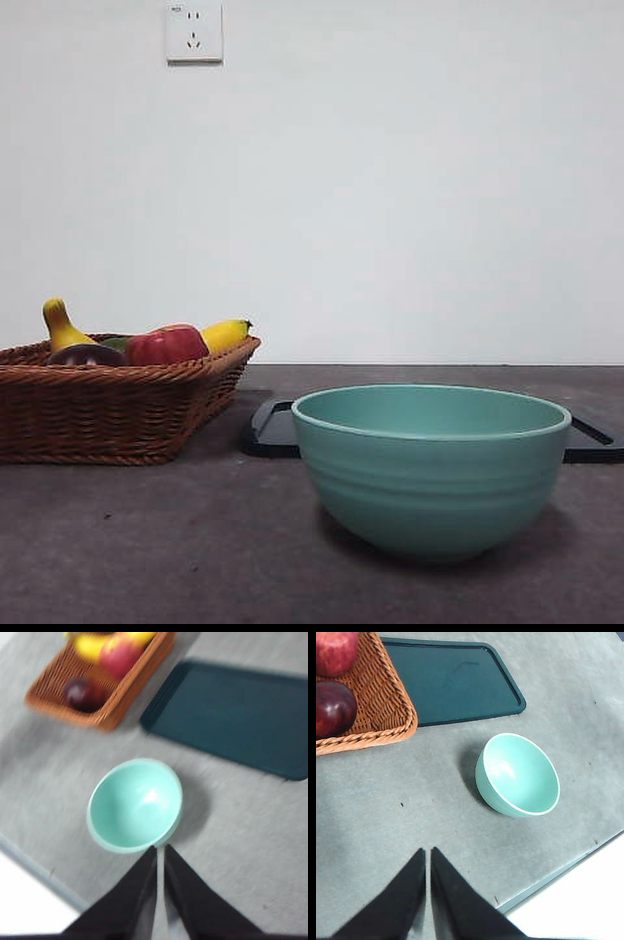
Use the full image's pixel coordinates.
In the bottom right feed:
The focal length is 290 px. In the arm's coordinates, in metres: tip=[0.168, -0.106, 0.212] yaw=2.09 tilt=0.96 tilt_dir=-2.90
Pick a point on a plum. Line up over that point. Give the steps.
Plum: at (325, 709)
Where the gripper would land: (357, 918)
Error right in the picture ~ -0.065 m
Error up in the picture ~ 0.181 m
Picture right, in the arm's axes = (cos(yaw), sin(yaw)) = (cos(2.09), sin(2.09)) = (-0.496, 0.868)
Picture up, in the arm's axes = (-sin(yaw), cos(yaw)) = (-0.868, -0.496)
Move = error right * picture right + error up * picture up = -0.065 * (-0.496, 0.868) + 0.181 * (-0.868, -0.496) = (-0.125, -0.146) m
Goal = tip + move = (0.168, -0.106) + (-0.125, -0.146) = (0.043, -0.252) m
Distance to move = sqrt((-0.125)**2 + (-0.146)**2) = 0.192 m
Lined up before the move (within 0.02 m)? 0.192 >= 0.02, so no
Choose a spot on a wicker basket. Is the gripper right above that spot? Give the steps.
Wicker basket: at (387, 696)
Where the gripper would land: (357, 918)
Error right in the picture ~ -0.003 m
Error up in the picture ~ 0.242 m
Picture right, in the arm's axes = (cos(yaw), sin(yaw)) = (cos(2.09), sin(2.09)) = (-0.496, 0.868)
Picture up, in the arm's axes = (-sin(yaw), cos(yaw)) = (-0.868, -0.496)
Move = error right * picture right + error up * picture up = -0.003 * (-0.496, 0.868) + 0.242 * (-0.868, -0.496) = (-0.209, -0.123) m
Goal = tip + move = (0.168, -0.106) + (-0.209, -0.123) = (-0.041, -0.229) m
Distance to move = sqrt((-0.209)**2 + (-0.123)**2) = 0.243 m
Lined up (within 0.02 m)? 0.243 >= 0.02, so no
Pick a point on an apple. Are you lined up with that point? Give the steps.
Apple: at (328, 651)
Where the gripper would land: (357, 918)
Error right in the picture ~ -0.076 m
Error up in the picture ~ 0.261 m
Picture right, in the arm's axes = (cos(yaw), sin(yaw)) = (cos(2.09), sin(2.09)) = (-0.496, 0.868)
Picture up, in the arm's axes = (-sin(yaw), cos(yaw)) = (-0.868, -0.496)
Move = error right * picture right + error up * picture up = -0.076 * (-0.496, 0.868) + 0.261 * (-0.868, -0.496) = (-0.189, -0.195) m
Goal = tip + move = (0.168, -0.106) + (-0.189, -0.195) = (-0.021, -0.301) m
Distance to move = sqrt((-0.189)**2 + (-0.195)**2) = 0.272 m
Lined up (within 0.02 m)? 0.272 >= 0.02, so no
